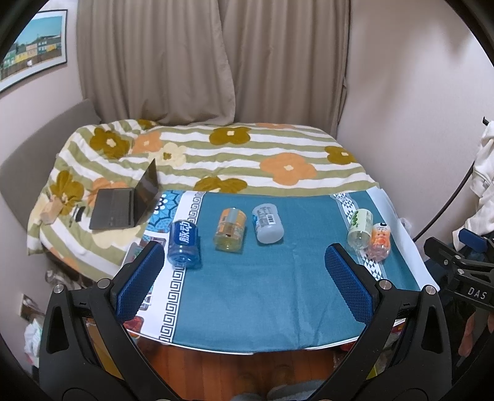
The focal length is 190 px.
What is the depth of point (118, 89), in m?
1.10
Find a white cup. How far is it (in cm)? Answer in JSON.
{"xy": [267, 222], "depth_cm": 38.8}
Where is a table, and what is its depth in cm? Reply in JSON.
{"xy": [247, 348], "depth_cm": 23.9}
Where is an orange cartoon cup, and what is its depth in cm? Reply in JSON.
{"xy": [380, 241], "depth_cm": 33.9}
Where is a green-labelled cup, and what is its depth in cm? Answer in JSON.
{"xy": [360, 228], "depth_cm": 37.0}
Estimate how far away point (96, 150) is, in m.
0.88
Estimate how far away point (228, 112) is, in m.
1.29
